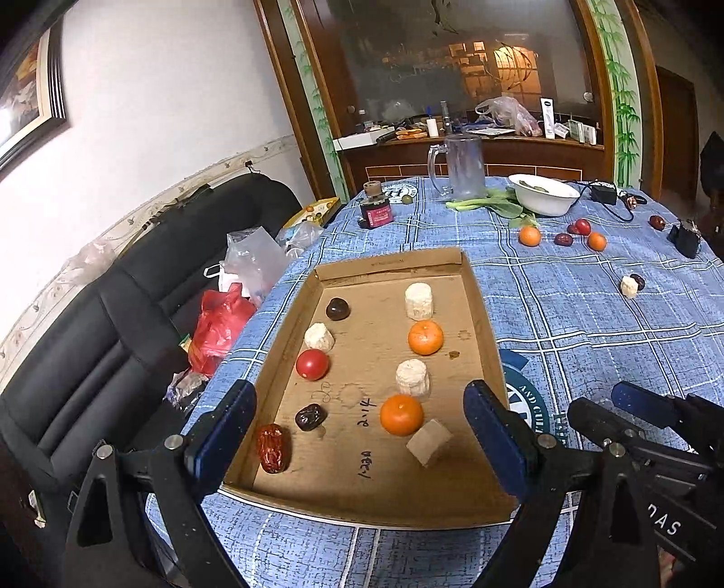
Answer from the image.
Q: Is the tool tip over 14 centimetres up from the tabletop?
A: No.
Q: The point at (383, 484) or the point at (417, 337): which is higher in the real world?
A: The point at (417, 337).
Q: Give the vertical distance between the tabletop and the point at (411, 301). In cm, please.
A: 2.5 centimetres.
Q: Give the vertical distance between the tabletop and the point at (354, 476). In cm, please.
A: 0.0 centimetres.
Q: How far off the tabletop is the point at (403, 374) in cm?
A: 2.9 centimetres.
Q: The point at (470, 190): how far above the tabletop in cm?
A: 3.0 centimetres.
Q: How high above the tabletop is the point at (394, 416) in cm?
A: 2.4 centimetres.
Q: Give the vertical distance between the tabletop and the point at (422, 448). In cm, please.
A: 2.7 centimetres.
